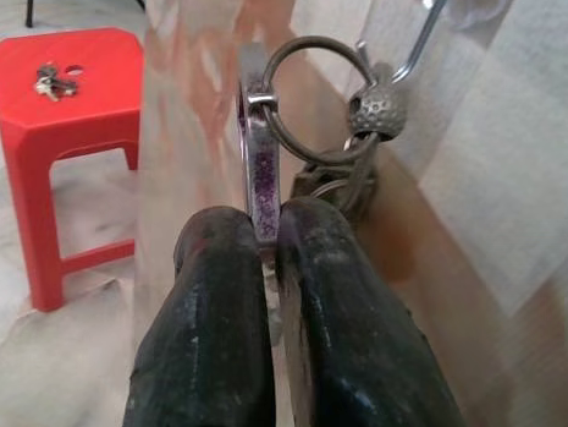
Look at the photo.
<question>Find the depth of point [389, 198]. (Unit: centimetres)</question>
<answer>12.9</answer>
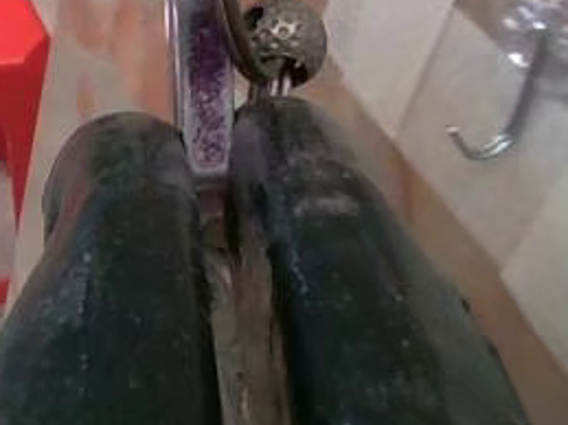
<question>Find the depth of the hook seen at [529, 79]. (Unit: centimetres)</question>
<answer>14.3</answer>
